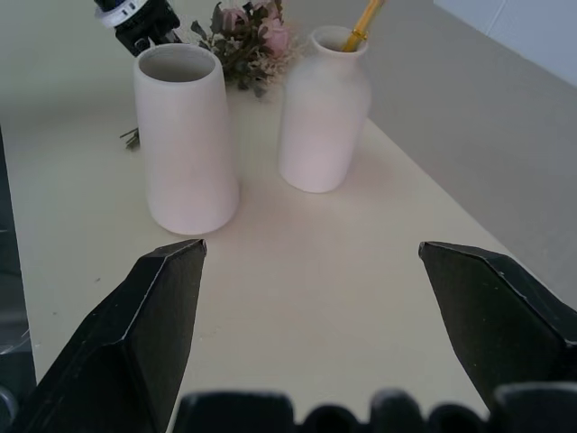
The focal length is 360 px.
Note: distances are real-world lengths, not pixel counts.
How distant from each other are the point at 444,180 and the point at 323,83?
203 mm

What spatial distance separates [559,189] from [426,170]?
0.163 metres

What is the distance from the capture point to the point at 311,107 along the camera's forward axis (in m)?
0.301

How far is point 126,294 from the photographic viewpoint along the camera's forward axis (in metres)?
0.066

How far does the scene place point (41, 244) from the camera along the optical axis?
28.8 centimetres

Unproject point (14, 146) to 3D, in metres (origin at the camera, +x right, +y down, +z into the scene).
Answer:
(-0.269, -0.068, 0.354)

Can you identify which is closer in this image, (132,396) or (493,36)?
(132,396)

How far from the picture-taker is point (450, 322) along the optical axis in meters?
0.088

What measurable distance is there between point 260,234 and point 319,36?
0.174 meters

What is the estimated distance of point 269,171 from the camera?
37.6cm

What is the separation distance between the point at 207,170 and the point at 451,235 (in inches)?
9.64

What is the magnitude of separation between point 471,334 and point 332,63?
0.247m

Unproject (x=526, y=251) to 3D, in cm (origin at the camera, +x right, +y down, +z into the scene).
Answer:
(24.1, 3.6, 35.4)

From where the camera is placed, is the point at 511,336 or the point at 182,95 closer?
the point at 511,336

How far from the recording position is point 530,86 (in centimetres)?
58.0

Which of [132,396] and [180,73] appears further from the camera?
[180,73]

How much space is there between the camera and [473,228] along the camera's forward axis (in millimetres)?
365

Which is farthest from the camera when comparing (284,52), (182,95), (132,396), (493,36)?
(493,36)

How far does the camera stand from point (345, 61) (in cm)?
27.8

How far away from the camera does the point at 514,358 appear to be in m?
0.067

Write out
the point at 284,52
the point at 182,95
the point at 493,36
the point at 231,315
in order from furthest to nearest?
the point at 493,36 > the point at 284,52 > the point at 231,315 > the point at 182,95

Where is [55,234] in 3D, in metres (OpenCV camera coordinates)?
(-0.190, 0.017, 0.295)

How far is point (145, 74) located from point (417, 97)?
0.399 m
